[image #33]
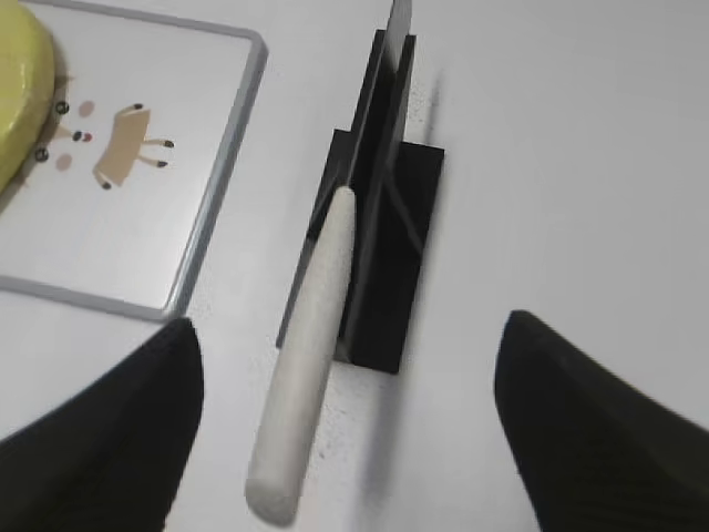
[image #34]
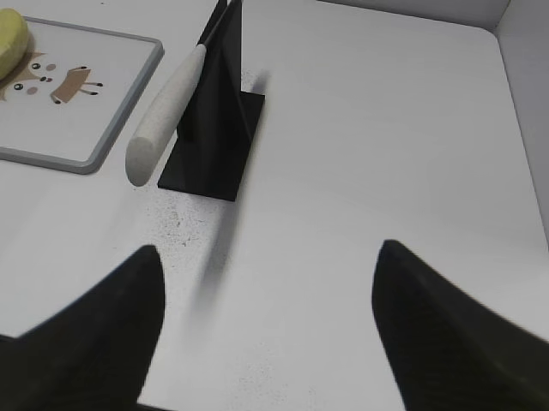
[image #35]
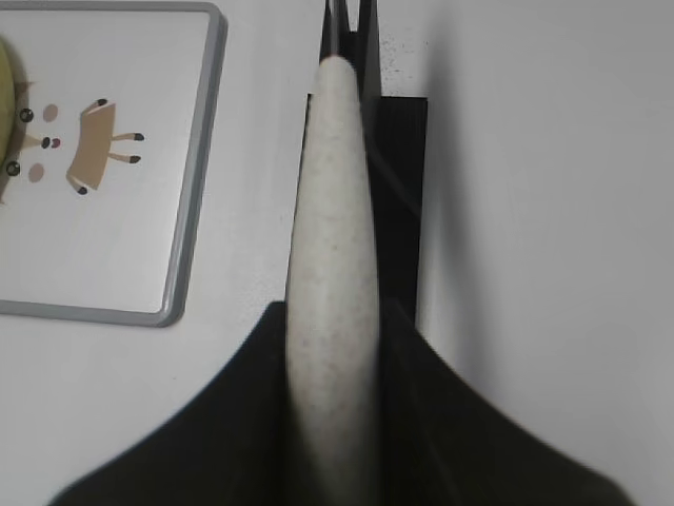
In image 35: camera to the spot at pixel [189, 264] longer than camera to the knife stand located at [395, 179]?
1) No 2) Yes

2

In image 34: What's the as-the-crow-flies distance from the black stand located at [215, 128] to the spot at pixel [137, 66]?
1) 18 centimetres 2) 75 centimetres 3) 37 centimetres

1

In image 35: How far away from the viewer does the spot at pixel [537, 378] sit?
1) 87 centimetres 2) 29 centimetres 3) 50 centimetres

2

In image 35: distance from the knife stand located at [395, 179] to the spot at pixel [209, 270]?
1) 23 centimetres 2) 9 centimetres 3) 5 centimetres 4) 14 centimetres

4

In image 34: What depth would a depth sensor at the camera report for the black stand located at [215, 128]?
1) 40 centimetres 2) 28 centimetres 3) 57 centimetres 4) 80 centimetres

1

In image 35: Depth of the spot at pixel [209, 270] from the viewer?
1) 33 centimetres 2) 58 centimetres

1

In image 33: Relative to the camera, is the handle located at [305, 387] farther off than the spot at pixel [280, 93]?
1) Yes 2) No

2

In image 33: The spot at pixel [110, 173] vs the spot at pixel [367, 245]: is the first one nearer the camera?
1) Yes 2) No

2

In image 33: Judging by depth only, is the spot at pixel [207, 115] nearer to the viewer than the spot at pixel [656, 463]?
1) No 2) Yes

1

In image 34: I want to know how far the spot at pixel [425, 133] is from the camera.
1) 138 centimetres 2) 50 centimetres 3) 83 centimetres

2

